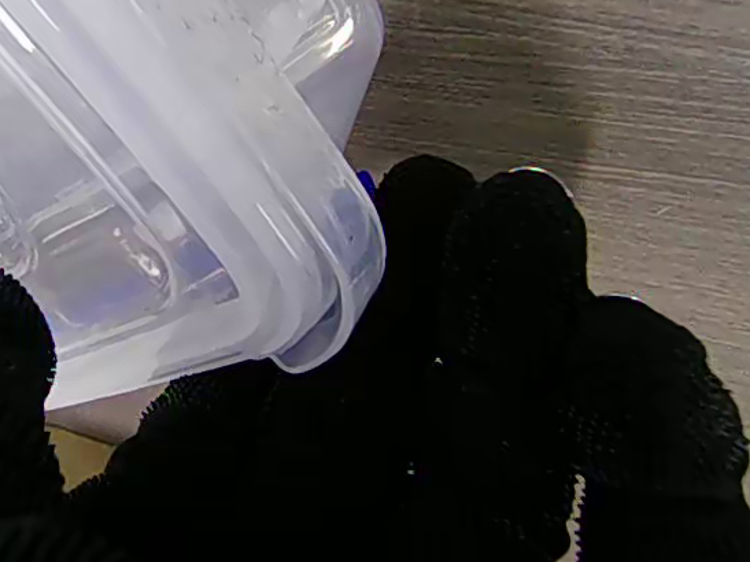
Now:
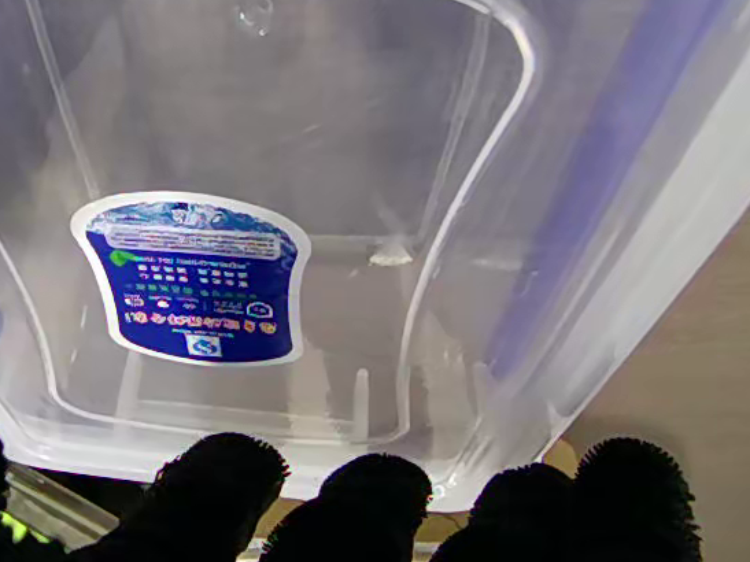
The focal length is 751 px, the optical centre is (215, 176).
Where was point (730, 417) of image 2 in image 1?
hidden
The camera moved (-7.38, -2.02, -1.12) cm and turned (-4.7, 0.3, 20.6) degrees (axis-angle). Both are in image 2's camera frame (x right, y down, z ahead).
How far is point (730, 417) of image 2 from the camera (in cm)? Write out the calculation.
In image 1: hidden, so can't triangulate
Depth ≈ 28.4 cm
